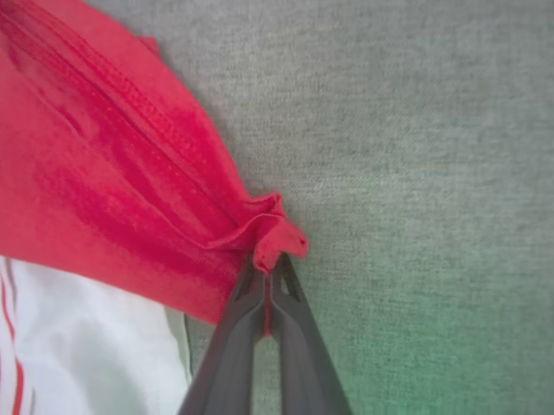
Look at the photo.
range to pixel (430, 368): 0.075 m
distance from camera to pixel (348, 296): 0.079 m
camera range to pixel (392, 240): 0.075 m
